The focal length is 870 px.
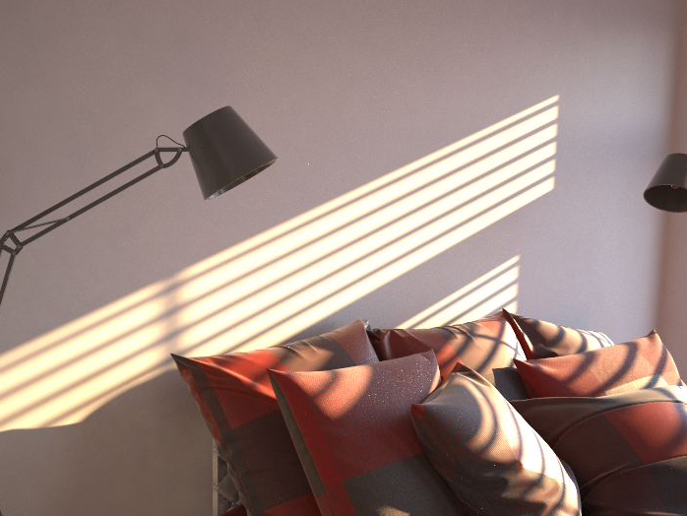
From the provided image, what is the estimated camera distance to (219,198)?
2670 millimetres

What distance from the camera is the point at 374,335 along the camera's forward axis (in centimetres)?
283

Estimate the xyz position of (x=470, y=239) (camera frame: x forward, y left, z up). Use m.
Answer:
(3.39, -0.49, 0.07)

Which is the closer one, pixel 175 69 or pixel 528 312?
pixel 175 69

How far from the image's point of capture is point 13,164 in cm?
226

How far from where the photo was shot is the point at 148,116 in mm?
2507

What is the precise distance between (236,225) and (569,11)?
180 cm

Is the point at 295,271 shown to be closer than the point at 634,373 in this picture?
Yes

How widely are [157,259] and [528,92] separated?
1.74m

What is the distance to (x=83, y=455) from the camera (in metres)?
2.41

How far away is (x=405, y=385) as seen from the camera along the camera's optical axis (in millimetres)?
2481

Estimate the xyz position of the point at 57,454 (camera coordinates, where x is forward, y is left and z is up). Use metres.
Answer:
(2.36, 0.80, -0.55)

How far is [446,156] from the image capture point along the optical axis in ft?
10.8

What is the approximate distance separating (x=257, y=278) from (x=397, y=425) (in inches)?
28.8

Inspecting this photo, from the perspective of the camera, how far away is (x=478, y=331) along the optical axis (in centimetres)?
306

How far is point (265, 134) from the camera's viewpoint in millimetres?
2768

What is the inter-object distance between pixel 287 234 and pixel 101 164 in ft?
2.20

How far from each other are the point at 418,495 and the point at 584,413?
0.75 meters

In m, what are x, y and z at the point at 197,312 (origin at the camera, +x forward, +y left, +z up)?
(2.64, 0.45, -0.17)

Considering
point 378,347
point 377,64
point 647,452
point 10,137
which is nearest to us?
point 10,137

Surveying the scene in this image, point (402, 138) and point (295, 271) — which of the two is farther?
point (402, 138)

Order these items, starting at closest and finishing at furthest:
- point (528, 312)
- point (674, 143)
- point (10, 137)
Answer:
point (10, 137) → point (528, 312) → point (674, 143)

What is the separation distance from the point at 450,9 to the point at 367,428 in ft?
5.58
